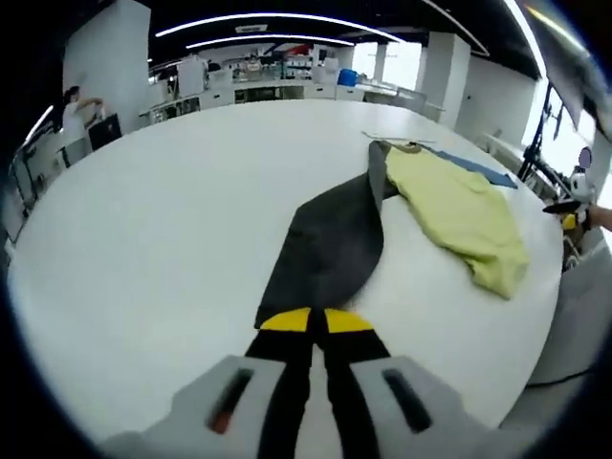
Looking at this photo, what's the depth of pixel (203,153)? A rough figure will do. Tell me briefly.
I'd estimate 0.4 metres.
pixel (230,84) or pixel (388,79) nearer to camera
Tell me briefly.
Pixel (230,84) is closest.
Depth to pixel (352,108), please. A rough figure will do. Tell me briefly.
About 0.8 metres from the camera.
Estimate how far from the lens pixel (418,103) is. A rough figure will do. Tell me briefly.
Somewhere near 2.2 metres.
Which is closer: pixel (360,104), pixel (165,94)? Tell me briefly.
Pixel (360,104), by the look of it.
